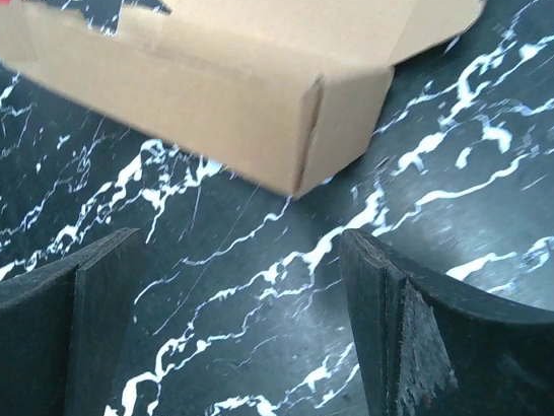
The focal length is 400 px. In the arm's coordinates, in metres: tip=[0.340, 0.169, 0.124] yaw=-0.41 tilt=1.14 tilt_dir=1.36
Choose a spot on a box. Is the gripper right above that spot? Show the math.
Box: pixel (272, 96)
Spot straight below the gripper: (312, 254)
Gap right in the image ≈ 0.014 m (measured parallel to the ground, though from here the point appears left of the landing spot)
Gap up in the image ≈ 0.052 m
Image right, in the arm's axes = (cos(yaw), sin(yaw)) = (cos(-0.41), sin(-0.41)) = (0.917, -0.399)
Image up, in the arm's axes = (-sin(yaw), cos(yaw)) = (0.399, 0.917)
Move = gap right × image right + gap up × image up = 0.014 × (0.917, -0.399) + 0.052 × (0.399, 0.917) = (0.034, 0.042) m
Target = tip + move = (0.340, 0.169) + (0.034, 0.042) = (0.374, 0.211) m
Distance to move = √(0.034² + 0.042²) = 0.054 m
Lined up (within 0.02 m)? 0.054 ≥ 0.02, so no
